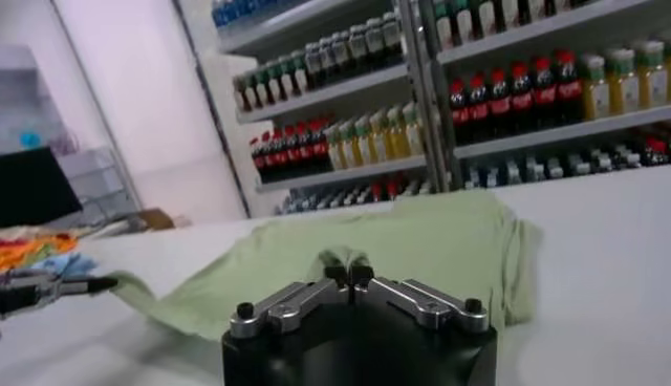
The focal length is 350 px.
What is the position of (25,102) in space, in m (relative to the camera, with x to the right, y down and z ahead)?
(-2.733, -0.826, 3.005)

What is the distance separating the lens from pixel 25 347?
593 millimetres

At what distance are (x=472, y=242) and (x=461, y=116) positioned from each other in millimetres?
931

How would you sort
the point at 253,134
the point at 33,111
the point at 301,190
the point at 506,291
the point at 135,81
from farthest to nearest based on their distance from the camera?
1. the point at 33,111
2. the point at 135,81
3. the point at 253,134
4. the point at 301,190
5. the point at 506,291

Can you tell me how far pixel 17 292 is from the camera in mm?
424

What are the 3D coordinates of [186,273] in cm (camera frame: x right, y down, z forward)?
(-31.3, 15.5, 70.7)

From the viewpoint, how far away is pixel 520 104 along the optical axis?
1.213 m

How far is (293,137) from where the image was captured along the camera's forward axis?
1638 mm

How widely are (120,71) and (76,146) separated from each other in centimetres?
104.4

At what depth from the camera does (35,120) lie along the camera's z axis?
3.020 meters

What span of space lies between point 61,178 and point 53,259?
0.927m

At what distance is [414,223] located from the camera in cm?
59.8

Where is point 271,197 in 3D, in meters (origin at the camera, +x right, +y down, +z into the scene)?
(-0.494, 0.004, 2.509)

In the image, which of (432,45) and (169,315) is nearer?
(169,315)

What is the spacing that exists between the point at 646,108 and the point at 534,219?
3.082ft

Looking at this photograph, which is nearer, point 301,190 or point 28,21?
point 301,190

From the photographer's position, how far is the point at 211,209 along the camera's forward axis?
111.93 inches

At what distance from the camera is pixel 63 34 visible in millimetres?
2808

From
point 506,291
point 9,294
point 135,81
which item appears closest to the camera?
point 506,291

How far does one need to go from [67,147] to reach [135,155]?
2.553 feet

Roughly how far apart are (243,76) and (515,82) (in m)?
1.176

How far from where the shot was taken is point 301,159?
165.0 centimetres

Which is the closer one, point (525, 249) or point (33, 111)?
point (525, 249)
